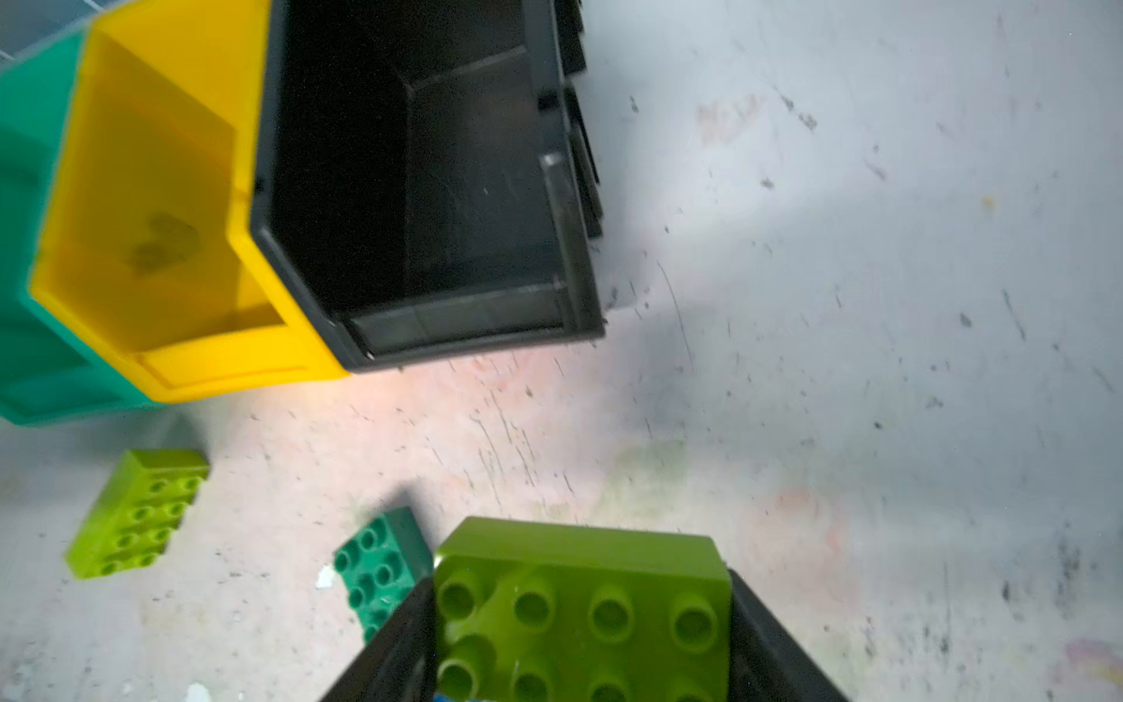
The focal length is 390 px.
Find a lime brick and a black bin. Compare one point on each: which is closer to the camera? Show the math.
Lime brick: at (579, 612), depth ~ 7.4 cm
Black bin: at (427, 206), depth ~ 22.1 cm
Comparison: 7.4 < 22.1
Closer: lime brick
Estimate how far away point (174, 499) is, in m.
0.23
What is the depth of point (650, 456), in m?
0.17
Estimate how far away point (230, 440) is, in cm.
23.6
